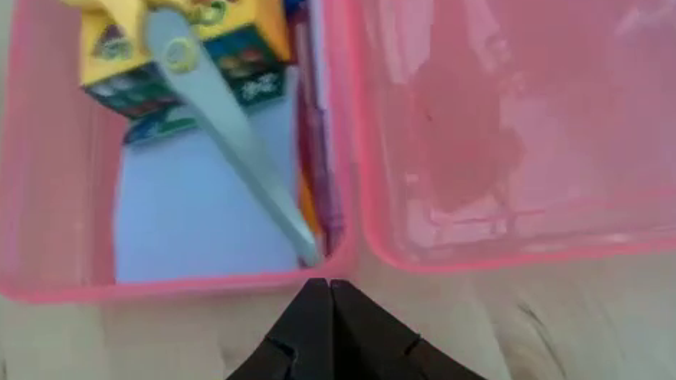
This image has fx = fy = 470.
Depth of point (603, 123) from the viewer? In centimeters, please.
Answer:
17.0
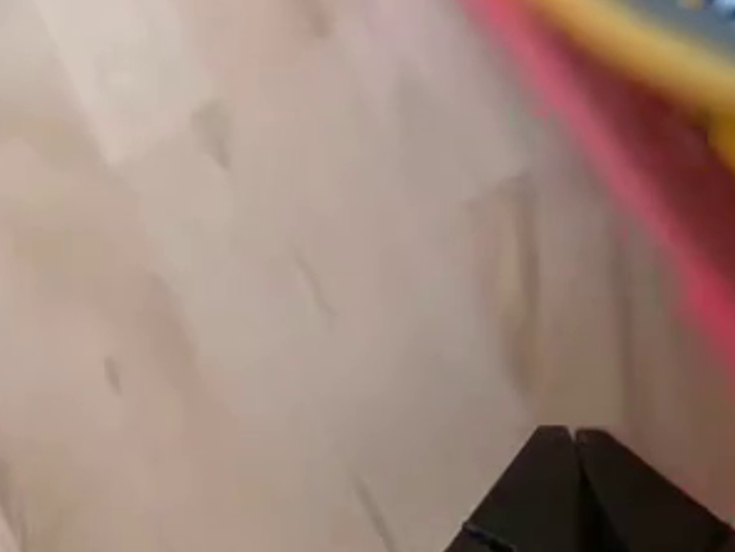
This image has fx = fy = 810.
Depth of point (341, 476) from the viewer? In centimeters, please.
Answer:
12.7
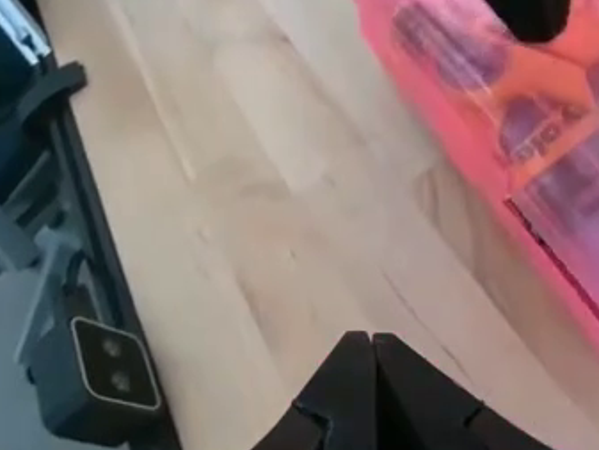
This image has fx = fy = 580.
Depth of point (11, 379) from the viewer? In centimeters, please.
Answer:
156.4
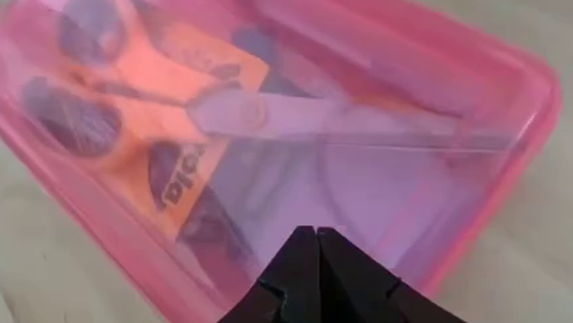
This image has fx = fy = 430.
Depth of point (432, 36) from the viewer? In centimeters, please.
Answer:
18.0
